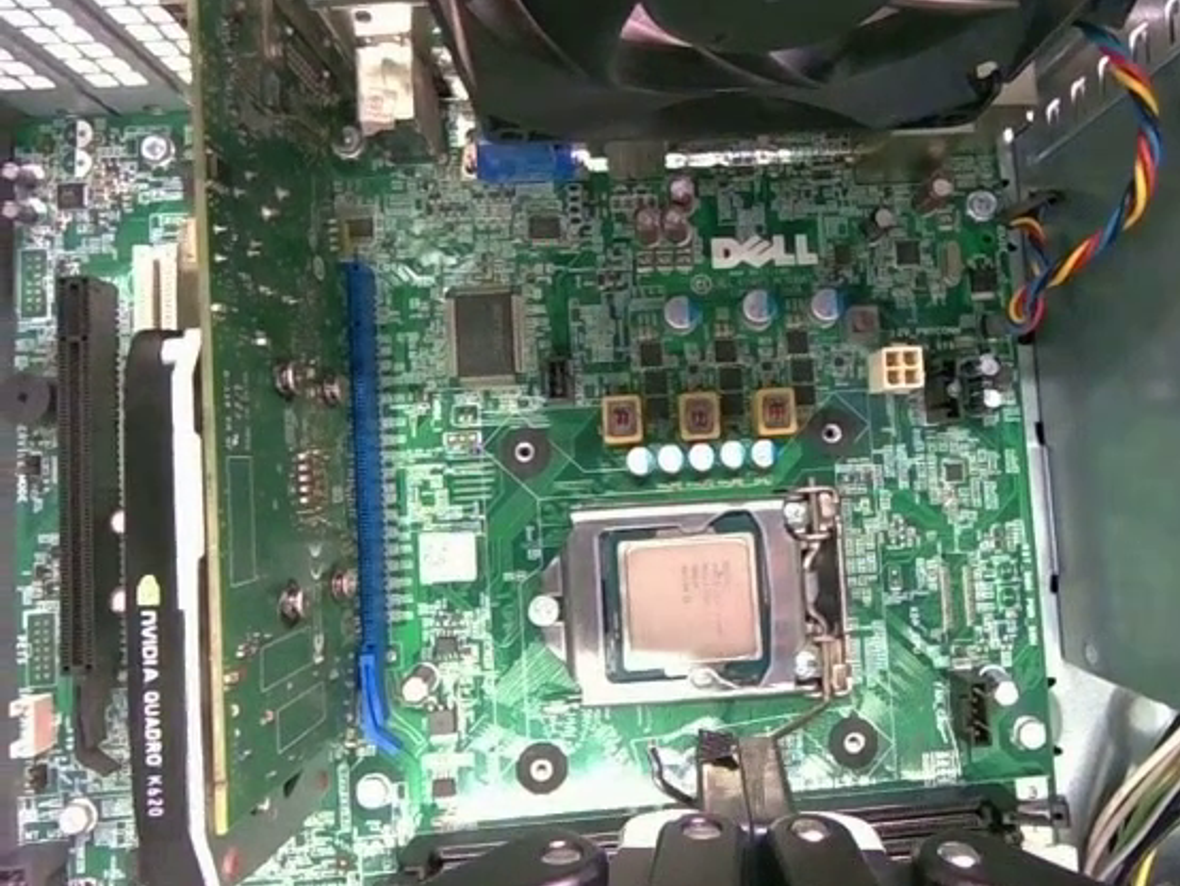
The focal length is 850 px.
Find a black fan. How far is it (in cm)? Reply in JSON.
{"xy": [612, 15], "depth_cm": 13.4}
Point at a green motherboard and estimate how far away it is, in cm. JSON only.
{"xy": [627, 363], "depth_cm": 20.8}
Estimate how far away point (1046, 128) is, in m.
0.207
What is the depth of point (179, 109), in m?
0.205
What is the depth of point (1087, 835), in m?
0.212
